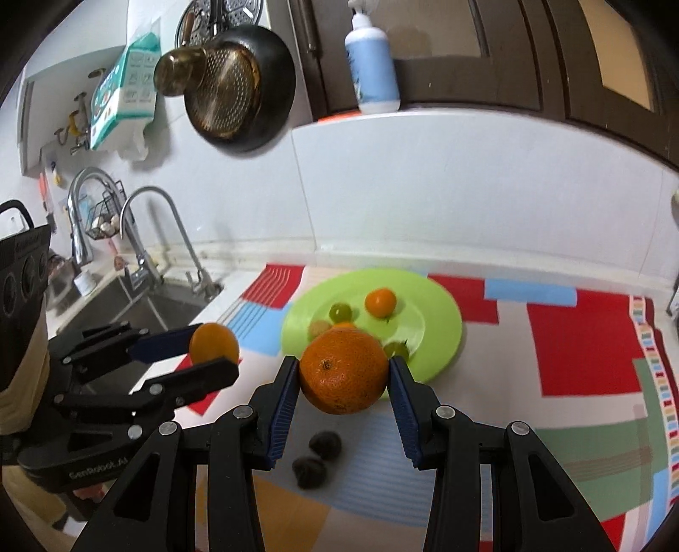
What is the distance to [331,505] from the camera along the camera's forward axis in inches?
6.37

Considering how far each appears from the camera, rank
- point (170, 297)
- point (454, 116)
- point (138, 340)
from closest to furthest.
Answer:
point (138, 340) < point (454, 116) < point (170, 297)

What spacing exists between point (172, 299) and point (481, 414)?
0.626 m

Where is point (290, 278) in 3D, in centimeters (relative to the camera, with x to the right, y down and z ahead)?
(-9.0, -2.3, 43.8)

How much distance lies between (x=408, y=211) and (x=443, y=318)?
0.155 m

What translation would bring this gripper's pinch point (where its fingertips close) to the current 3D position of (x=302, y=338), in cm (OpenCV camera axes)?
(-5.1, 2.0, 18.1)

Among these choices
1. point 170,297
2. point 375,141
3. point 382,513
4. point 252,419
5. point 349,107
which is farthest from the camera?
point 170,297

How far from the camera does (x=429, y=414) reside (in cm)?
7.2

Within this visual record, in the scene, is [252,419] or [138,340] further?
[138,340]

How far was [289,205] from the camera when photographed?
407 millimetres

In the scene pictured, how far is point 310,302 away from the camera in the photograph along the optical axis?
360 millimetres

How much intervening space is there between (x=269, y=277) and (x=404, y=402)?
0.402 m

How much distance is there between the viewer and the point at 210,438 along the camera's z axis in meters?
0.062

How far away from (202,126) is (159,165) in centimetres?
24.3

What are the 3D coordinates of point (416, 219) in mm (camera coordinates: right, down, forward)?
(103, -101, 346)

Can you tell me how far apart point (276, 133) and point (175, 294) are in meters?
0.436

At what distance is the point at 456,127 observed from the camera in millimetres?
247

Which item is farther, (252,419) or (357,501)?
(357,501)

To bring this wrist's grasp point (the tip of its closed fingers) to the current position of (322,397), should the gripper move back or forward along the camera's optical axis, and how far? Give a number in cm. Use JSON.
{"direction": "back", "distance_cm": 3.0}

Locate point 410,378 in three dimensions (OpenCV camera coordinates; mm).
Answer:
(25, 33, 92)

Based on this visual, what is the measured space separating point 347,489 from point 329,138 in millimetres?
401

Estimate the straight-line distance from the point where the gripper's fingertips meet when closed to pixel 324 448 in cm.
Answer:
11.2

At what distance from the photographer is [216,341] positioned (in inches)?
5.21

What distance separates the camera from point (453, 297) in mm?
334

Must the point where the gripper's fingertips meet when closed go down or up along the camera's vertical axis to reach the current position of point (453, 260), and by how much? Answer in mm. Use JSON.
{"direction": "up", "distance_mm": 82}

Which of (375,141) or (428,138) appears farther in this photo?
(375,141)

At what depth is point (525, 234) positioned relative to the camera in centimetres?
29.0
